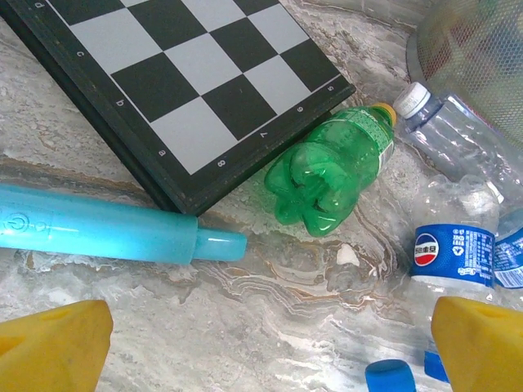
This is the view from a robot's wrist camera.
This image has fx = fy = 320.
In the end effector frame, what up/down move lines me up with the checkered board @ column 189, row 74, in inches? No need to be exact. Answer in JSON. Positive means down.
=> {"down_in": -2}
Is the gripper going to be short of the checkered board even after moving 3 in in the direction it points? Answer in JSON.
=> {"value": true}
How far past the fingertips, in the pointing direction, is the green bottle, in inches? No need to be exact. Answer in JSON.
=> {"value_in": 4}
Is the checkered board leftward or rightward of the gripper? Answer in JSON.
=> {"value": "left"}
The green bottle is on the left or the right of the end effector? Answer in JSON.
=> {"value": "right"}
